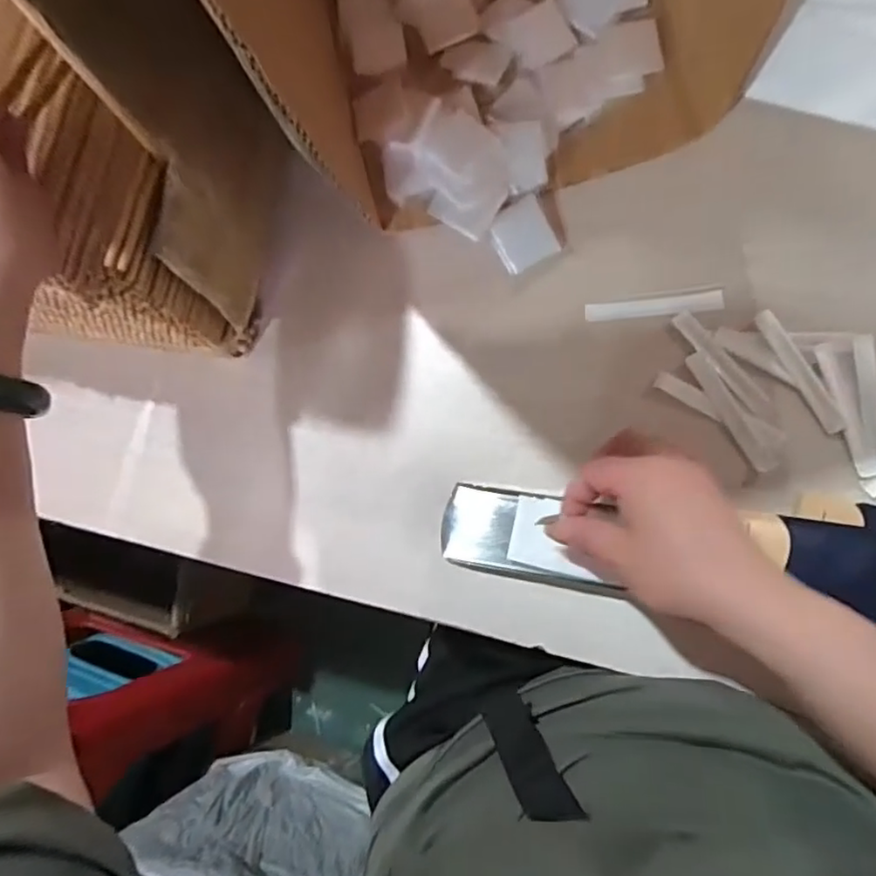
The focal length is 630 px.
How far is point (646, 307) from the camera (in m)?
0.429
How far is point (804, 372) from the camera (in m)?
0.407
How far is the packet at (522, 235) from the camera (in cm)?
43.7
